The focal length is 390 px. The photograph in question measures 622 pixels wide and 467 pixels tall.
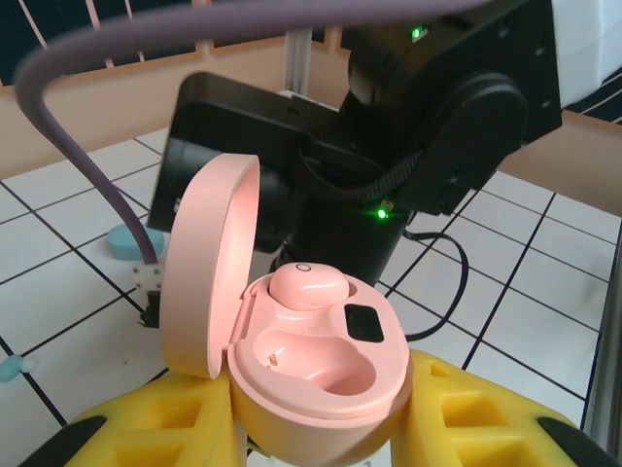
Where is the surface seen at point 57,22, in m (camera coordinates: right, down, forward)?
(-0.331, -0.280, 0.501)

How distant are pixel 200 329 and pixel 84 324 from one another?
1.168 ft

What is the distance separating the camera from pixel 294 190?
16.4cm

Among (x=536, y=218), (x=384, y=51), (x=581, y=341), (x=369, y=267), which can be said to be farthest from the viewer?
(x=536, y=218)

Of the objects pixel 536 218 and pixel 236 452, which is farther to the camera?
pixel 536 218

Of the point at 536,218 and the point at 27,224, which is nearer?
the point at 27,224

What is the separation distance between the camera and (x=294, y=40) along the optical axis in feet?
2.81

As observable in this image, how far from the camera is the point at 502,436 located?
2.25 inches

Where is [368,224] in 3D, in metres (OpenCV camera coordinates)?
(0.027, -0.005, 0.176)

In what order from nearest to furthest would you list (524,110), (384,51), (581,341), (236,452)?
(236,452)
(524,110)
(384,51)
(581,341)

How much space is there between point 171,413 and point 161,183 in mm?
97

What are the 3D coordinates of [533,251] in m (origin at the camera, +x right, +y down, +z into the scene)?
(0.296, 0.021, 0.505)

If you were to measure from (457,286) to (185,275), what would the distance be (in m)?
0.43

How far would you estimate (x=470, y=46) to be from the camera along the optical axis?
5.01 inches

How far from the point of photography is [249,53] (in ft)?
2.58

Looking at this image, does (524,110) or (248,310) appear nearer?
(248,310)

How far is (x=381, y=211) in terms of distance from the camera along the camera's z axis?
6.84 inches

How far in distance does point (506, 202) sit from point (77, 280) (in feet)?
1.95

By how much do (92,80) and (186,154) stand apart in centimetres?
54.2

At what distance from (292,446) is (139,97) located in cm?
68.8

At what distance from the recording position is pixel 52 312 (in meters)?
0.36

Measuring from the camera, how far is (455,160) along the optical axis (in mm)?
143

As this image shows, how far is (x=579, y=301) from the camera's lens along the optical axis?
1.446ft
